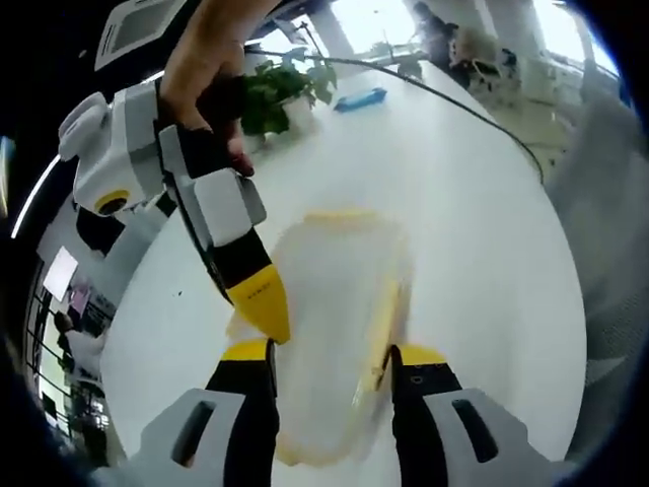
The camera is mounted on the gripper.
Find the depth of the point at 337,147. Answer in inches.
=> ~16.6 inches
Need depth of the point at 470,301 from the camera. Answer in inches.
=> ~5.8 inches
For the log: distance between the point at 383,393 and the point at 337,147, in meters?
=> ~0.430 meters
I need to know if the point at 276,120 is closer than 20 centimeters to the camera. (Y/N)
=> N
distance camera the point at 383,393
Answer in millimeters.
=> ~133 millimeters
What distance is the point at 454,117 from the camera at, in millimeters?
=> ~335 millimeters
